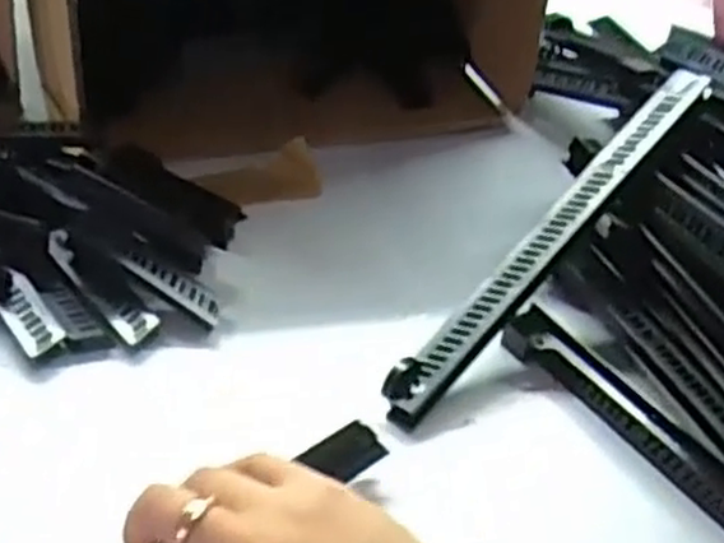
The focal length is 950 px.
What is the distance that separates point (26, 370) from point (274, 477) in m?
0.202

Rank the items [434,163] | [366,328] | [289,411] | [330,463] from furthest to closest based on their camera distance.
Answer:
[434,163], [366,328], [289,411], [330,463]

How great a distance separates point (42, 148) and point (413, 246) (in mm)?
251

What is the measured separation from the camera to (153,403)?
0.491 m

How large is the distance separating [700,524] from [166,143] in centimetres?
50.1

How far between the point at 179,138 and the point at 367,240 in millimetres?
226

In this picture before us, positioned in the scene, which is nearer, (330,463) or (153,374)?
(330,463)

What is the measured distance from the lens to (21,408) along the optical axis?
18.80 inches

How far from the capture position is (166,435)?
47.6cm

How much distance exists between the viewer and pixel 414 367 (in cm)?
49.1

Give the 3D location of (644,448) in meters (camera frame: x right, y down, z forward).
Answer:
(0.141, 0.088, 0.477)

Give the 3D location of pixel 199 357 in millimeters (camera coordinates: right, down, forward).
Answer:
(-89, 47, 517)

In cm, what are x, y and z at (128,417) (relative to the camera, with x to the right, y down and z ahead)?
(-11.9, 7.4, 48.2)

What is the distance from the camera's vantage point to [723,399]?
486mm

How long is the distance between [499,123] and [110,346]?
0.367m

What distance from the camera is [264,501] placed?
1.124 ft

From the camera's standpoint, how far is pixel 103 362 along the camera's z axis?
1.664ft

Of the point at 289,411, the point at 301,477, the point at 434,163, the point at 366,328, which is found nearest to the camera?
the point at 301,477

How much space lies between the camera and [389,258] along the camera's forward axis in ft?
1.995

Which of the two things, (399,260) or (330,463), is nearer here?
(330,463)

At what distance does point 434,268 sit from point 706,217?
165 mm

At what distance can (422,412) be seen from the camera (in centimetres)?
48.4

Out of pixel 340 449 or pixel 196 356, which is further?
pixel 196 356
